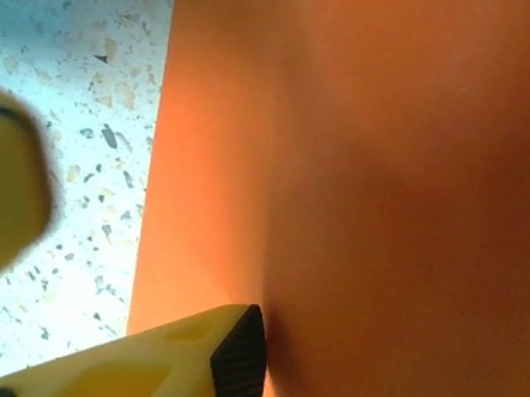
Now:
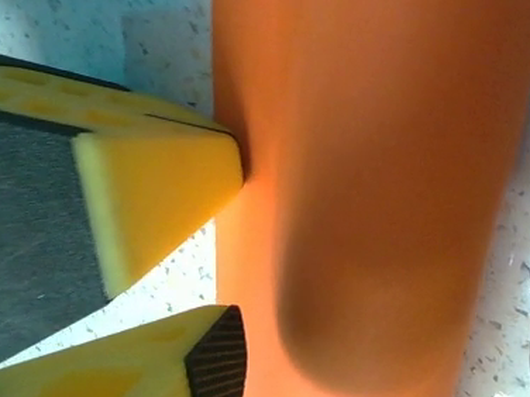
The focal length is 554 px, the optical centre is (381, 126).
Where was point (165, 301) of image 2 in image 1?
[41, 327]
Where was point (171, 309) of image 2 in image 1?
[49, 335]
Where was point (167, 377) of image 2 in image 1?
on the gripper
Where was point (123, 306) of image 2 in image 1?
out of view
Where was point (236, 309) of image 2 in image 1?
on the gripper
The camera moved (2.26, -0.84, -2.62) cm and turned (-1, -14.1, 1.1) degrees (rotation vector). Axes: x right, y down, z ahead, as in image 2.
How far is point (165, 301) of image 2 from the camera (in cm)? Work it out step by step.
In image 1: (41, 327)
Lens distortion: small
Without the rotation = (41, 327) rotated by (1, 14.1, -1.1) degrees = (212, 300)
Disparity in x = 212 - 165 = 47 px
Pixels from centre = 212 - 381 = -169 px
Depth = (focal length * move right - pixels from centre * move ahead) / disparity = (554 * 2.26 - (-169) * (-2.62)) / 47 = (1252.04 - 442.78) / 47 = 809.26 / 47 = 17.2 cm
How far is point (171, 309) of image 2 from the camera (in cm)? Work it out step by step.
In image 1: (49, 335)
Lens distortion: small
Without the rotation = (49, 335) rotated by (1, 14.1, -1.1) degrees = (218, 308)
Disparity in x = 218 - 171 = 47 px
Pixels from centre = 218 - 381 = -163 px
Depth = (focal length * move right - pixels from centre * move ahead) / disparity = (554 * 2.26 - (-163) * (-2.62)) / 47 = (1252.04 - 427.06) / 47 = 824.98 / 47 = 17.6 cm
